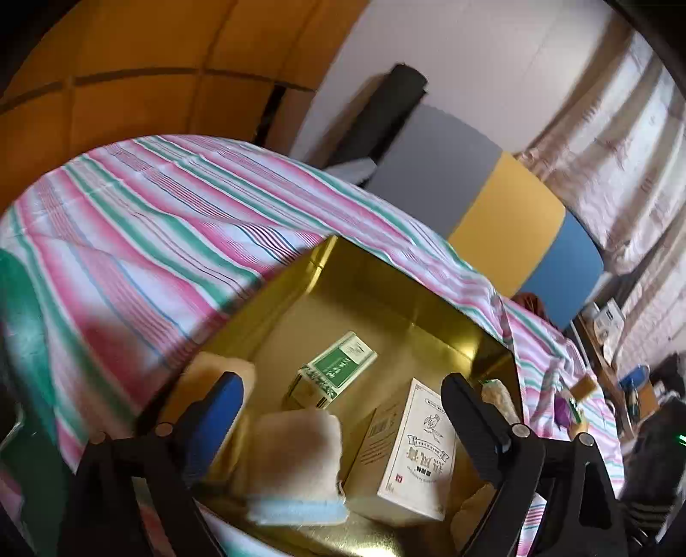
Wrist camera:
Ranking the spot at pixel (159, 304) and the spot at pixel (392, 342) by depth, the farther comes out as the spot at pixel (392, 342).
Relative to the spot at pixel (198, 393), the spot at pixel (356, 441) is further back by 0.08 meters.
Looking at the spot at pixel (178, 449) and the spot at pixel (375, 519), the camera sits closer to the spot at pixel (178, 449).
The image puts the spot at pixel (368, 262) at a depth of 0.30 meters.
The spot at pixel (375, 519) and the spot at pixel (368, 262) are 0.25 meters apart.
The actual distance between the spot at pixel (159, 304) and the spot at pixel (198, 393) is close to 0.12 meters.
